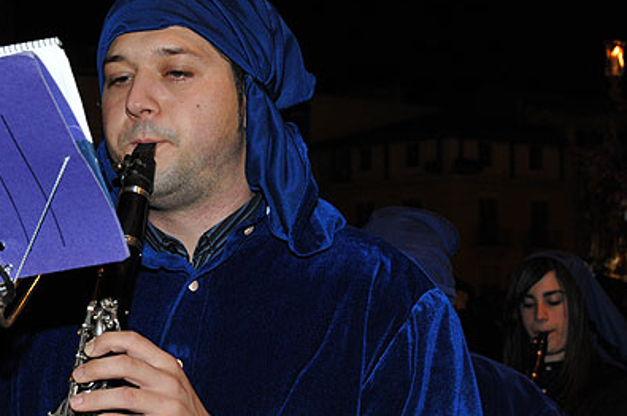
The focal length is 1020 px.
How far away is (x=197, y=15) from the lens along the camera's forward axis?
2.08 meters

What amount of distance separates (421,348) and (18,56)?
3.15 ft

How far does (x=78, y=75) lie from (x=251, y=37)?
26.3 m

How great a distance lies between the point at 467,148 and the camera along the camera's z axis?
4672cm

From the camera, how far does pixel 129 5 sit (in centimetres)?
209

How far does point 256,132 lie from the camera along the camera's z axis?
219cm

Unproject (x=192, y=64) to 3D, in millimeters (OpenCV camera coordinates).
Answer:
(-246, -294, 2061)

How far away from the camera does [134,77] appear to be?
2062mm

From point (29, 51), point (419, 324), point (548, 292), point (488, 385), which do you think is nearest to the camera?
point (29, 51)

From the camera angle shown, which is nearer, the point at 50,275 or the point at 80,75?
the point at 50,275

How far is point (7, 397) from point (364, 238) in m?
0.82

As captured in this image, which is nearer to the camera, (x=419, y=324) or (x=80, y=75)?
(x=419, y=324)

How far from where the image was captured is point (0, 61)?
1.45 meters

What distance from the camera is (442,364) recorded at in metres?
1.97

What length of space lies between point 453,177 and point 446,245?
1678 inches

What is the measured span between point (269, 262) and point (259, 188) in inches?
6.9

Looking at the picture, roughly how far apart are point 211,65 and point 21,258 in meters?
0.66

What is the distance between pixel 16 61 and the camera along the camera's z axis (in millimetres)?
1452

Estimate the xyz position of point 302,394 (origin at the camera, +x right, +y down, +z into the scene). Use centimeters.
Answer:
(-2, 36, 197)

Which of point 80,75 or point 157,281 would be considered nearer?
point 157,281

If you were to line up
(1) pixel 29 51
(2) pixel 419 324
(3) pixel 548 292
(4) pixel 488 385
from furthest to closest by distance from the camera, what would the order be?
(3) pixel 548 292, (4) pixel 488 385, (2) pixel 419 324, (1) pixel 29 51

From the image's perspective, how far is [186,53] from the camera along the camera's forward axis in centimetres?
206

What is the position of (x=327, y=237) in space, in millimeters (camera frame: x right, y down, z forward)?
(30, 61, 2150)
